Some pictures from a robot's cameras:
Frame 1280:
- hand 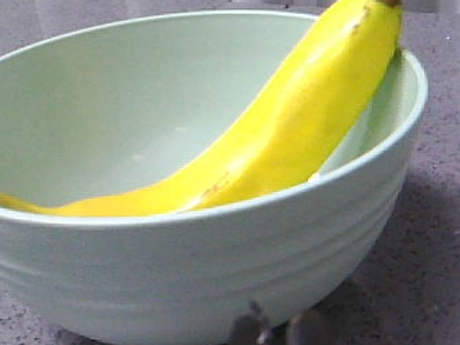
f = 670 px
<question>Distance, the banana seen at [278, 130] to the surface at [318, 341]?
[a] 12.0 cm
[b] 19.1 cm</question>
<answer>[b]</answer>
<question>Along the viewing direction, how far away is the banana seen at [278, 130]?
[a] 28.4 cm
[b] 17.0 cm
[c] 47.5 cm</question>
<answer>[a]</answer>
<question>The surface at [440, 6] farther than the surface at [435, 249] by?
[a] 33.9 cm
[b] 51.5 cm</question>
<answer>[a]</answer>
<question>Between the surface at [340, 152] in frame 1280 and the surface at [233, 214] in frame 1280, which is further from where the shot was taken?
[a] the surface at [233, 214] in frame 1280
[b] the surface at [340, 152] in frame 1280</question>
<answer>[b]</answer>
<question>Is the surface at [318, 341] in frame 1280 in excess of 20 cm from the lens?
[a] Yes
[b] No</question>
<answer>[b]</answer>
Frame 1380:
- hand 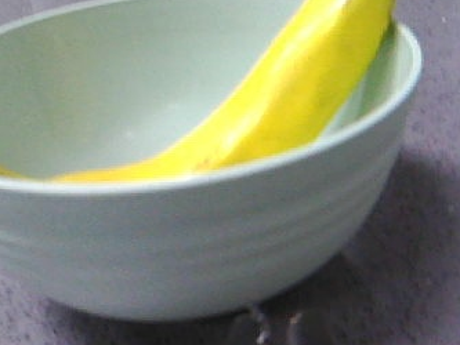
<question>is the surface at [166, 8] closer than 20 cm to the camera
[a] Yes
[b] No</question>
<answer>[b]</answer>
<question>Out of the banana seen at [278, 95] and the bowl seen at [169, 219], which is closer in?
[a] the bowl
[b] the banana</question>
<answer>[a]</answer>
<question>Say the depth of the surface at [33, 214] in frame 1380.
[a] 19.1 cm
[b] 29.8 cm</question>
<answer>[a]</answer>
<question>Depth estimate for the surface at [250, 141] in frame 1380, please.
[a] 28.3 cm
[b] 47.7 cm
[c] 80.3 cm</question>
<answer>[a]</answer>
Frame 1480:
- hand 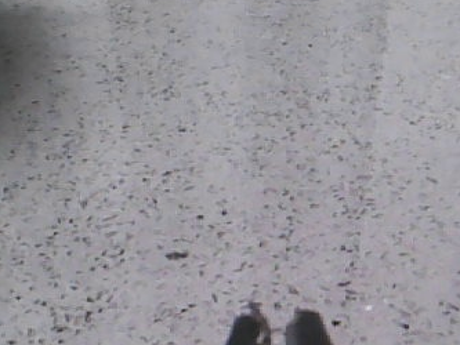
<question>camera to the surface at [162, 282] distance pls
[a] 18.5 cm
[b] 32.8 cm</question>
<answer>[a]</answer>
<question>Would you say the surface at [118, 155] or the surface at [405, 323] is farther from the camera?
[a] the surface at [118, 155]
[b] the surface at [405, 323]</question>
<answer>[a]</answer>
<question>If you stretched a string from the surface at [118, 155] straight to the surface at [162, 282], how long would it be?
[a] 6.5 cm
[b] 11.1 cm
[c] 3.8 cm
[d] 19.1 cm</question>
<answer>[a]</answer>
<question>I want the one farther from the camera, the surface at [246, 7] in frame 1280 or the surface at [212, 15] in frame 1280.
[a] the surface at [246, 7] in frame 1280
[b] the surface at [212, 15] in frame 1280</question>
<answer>[a]</answer>
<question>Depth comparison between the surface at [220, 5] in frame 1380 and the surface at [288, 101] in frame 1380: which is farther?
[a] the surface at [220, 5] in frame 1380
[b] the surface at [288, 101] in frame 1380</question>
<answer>[a]</answer>
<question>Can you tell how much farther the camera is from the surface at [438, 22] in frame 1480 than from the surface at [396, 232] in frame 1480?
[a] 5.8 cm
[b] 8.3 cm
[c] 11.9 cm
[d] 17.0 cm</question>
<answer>[c]</answer>
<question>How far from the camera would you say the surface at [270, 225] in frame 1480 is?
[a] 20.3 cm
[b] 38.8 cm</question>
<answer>[a]</answer>
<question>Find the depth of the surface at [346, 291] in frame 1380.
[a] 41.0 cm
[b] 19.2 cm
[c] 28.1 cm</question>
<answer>[c]</answer>
